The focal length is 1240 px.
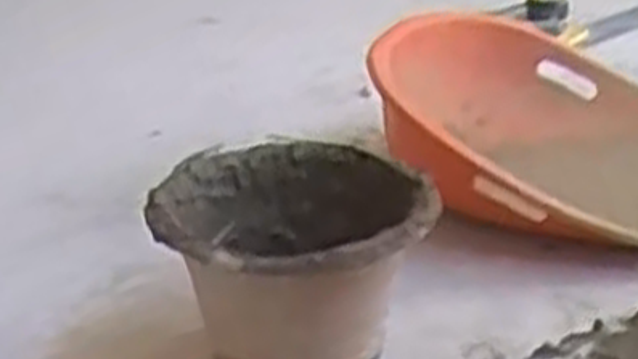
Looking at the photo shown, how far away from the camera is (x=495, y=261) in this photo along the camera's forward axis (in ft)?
4.132

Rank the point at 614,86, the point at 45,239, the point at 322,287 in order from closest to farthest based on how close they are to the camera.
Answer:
the point at 322,287
the point at 45,239
the point at 614,86

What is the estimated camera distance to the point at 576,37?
1.932 metres

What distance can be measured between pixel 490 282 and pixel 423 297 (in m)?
0.073

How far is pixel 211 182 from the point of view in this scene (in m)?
1.150

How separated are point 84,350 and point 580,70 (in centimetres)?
75.5

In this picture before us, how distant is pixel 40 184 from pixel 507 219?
0.585 meters

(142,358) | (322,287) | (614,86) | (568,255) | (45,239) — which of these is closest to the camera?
(322,287)

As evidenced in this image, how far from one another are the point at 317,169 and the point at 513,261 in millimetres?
229

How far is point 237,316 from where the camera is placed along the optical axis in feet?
3.334

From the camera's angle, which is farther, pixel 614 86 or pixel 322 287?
pixel 614 86

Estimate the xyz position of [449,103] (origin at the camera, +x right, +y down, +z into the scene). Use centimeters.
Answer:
(15.8, -9.2, 152.6)

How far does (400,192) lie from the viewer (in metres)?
1.140

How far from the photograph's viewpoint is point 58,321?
4.038 ft

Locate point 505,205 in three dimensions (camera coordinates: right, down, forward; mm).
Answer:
(189, 26, 1269)

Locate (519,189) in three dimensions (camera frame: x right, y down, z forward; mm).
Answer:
(206, 10, 1279)

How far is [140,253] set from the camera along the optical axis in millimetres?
1305

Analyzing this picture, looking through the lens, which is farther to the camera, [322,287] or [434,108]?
[434,108]

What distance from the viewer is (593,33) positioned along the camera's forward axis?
77.06 inches

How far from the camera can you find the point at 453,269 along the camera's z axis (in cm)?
125.0

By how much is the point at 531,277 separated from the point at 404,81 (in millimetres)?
336

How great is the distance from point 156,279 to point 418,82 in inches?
16.60
